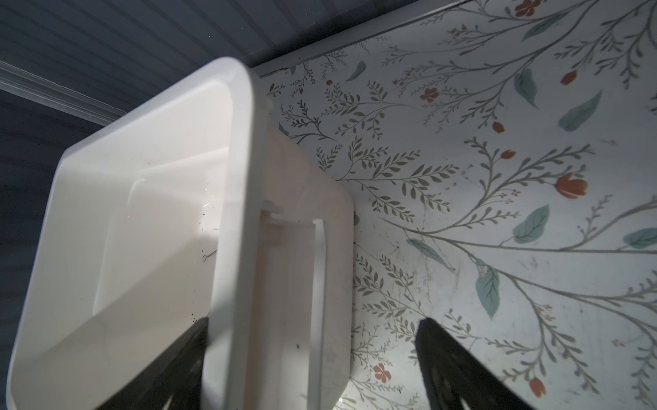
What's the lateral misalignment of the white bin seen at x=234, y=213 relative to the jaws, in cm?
left: 3.0 cm

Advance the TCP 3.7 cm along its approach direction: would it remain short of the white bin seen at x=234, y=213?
nope

